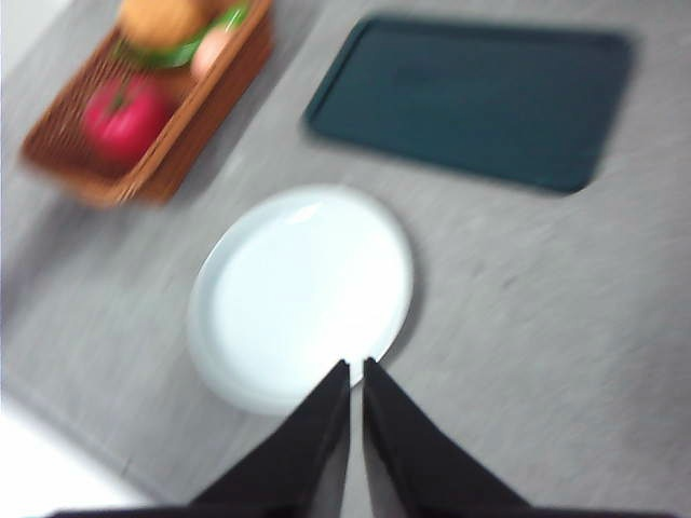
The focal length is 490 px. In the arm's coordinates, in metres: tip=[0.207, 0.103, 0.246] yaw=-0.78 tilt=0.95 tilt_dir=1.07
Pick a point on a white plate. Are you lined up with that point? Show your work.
White plate: at (302, 291)
Going straight down, the gripper lands at: (480, 475)
Error right in the image: about -0.124 m
Error up in the image: about 0.139 m
Image right, in the arm's axes = (cos(yaw), sin(yaw)) = (cos(-0.78), sin(-0.78)) = (0.711, -0.703)
Image up, in the arm's axes = (-sin(yaw), cos(yaw)) = (0.703, 0.711)
Move = error right * image right + error up * image up = -0.124 * (0.711, -0.703) + 0.139 * (0.703, 0.711) = (0.010, 0.186) m
Target = tip + move = (0.207, 0.103) + (0.010, 0.186) = (0.217, 0.289) m
Distance to move = sqrt(0.010^2 + 0.186^2) = 0.186 m
Lined up (within 0.02 m)? 0.186 >= 0.02, so no
